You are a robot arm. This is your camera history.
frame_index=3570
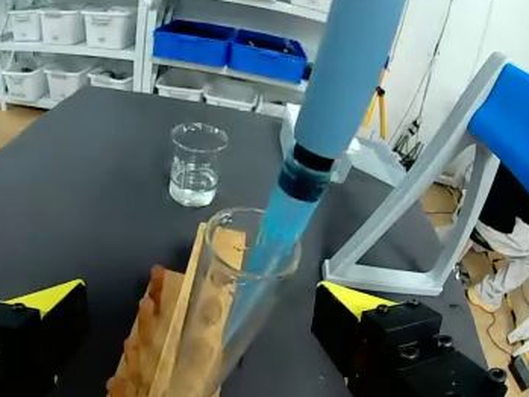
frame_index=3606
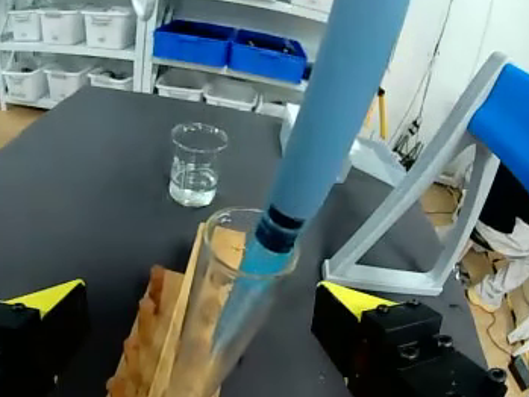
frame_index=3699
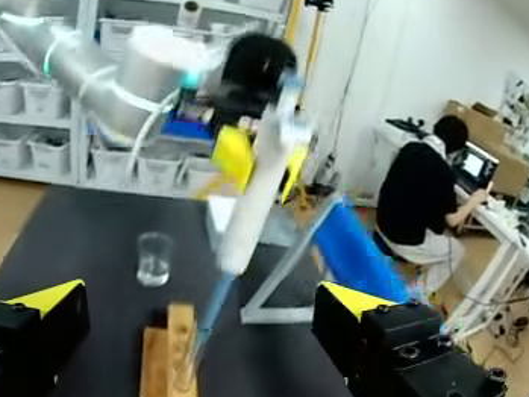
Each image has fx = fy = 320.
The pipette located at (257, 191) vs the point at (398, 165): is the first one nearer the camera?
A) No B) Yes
B

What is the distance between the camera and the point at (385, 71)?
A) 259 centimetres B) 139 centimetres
A

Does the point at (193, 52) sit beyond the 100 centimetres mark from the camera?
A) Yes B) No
B

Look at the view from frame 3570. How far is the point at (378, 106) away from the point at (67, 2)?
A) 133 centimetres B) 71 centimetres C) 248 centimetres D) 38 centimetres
C

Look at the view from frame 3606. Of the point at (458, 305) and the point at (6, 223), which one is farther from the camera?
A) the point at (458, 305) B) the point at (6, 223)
A

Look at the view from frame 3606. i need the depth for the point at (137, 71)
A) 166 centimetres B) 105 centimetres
A

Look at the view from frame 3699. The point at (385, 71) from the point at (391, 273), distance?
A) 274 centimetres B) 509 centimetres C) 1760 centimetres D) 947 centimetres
A

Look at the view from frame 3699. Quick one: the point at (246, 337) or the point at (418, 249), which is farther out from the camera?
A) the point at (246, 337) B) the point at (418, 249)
B

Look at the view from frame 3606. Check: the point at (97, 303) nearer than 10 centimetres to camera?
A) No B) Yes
A

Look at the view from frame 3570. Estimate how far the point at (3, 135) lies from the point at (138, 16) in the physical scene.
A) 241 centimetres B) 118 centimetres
B

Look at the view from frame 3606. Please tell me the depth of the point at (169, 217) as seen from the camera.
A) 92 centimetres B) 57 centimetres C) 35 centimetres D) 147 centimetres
C

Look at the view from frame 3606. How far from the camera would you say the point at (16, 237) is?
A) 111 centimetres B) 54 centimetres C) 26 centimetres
C

